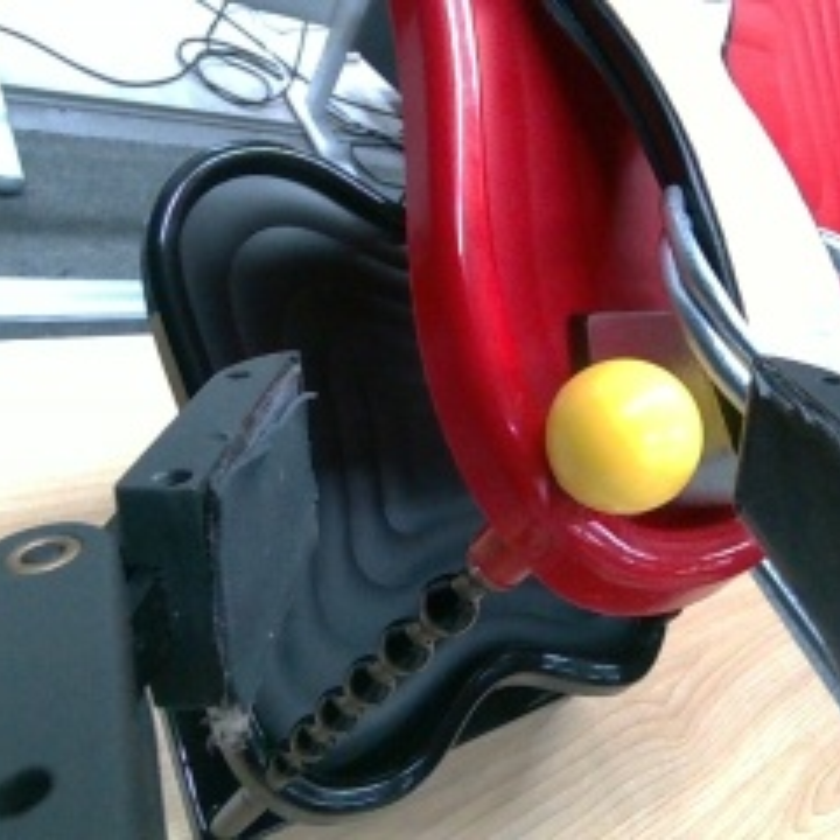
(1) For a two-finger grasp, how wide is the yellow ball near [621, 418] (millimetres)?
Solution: Somewhere near 30mm.
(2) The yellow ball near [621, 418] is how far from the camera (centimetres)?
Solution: The camera is 14.6cm from the yellow ball near [621, 418].
